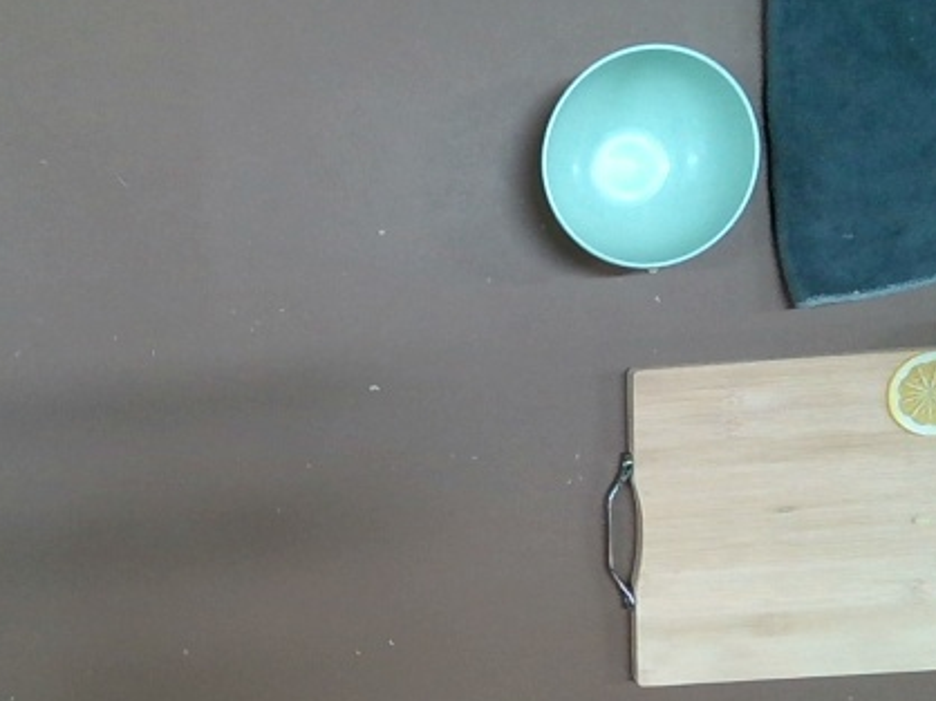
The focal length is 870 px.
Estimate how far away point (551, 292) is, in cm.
60.0
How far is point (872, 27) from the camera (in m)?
0.558
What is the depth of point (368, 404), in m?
0.619
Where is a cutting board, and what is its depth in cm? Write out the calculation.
Pixel: (809, 529)
Edges: (848, 355), (858, 673)
Span in the image = sqrt((858 - 848)^2 + (673 - 355)^2) = 318 px
Physical span ≈ 23.5 cm
Distance = focal length * physical span / span in the image = 870 * 23.5 / 318 = 64.3 cm
